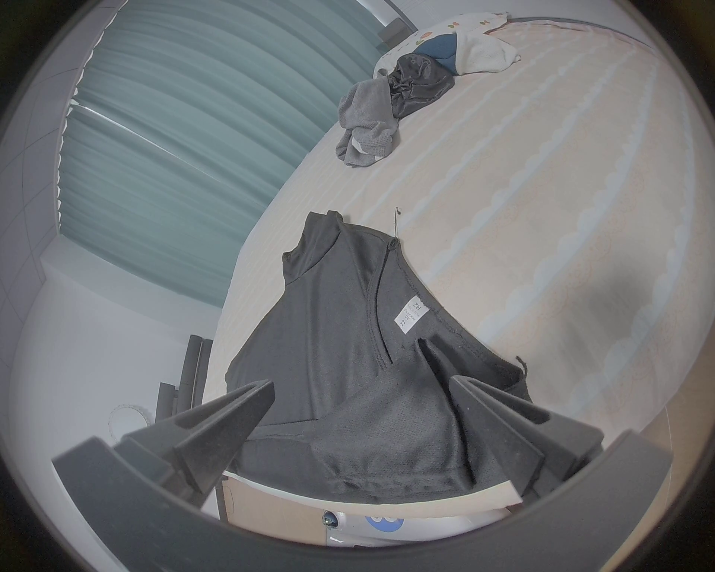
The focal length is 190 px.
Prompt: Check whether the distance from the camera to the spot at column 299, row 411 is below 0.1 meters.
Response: No.

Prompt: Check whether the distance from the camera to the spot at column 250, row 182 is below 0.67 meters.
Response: No.

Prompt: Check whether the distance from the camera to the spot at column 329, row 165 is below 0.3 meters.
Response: No.

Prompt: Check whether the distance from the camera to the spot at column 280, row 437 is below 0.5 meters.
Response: Yes.

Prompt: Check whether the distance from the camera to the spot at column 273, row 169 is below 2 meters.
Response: Yes.

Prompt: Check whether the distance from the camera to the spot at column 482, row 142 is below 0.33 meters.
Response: Yes.

